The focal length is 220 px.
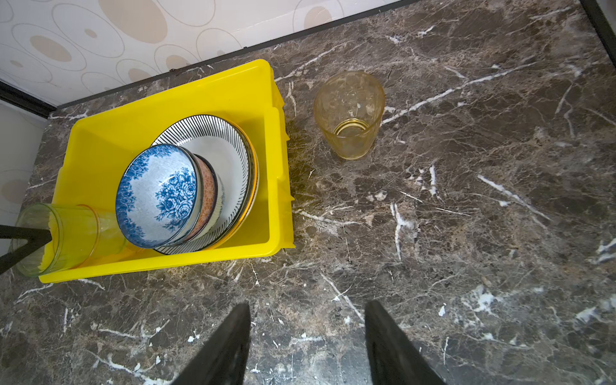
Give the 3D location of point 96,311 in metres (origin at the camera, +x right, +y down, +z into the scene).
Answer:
(-0.375, 0.202, 0.382)

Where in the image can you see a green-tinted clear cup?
(71,247)

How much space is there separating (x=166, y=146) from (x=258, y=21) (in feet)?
1.072

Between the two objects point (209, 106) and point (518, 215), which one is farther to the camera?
point (209, 106)

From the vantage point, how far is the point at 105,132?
1.261 feet

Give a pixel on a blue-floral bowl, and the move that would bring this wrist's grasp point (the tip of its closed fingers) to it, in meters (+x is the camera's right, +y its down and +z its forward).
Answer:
(160, 197), offset (-0.203, -0.041, 0.205)

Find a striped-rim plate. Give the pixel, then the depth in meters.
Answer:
(216, 140), 0.351 meters

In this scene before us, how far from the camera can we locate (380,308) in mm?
86

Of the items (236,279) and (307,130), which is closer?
(236,279)

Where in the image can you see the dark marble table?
(466, 216)

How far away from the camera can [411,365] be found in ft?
0.198

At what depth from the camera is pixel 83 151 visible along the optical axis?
0.367 metres

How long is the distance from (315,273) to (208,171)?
192 millimetres

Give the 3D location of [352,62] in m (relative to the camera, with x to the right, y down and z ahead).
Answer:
(0.078, -0.207, 0.375)

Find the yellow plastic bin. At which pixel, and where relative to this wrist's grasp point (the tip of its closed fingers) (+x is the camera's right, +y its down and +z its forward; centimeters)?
(276, 166), offset (-3.5, -7.5, 15.4)

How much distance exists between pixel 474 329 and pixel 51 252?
50.3cm

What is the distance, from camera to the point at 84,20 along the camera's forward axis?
16.29 inches

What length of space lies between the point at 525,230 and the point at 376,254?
0.173 m

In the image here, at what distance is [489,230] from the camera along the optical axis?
0.870 feet

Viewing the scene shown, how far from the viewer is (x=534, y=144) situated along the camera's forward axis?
27.5cm

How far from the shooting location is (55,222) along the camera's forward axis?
0.854 feet

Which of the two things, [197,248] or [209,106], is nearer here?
[197,248]

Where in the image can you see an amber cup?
[349,113]
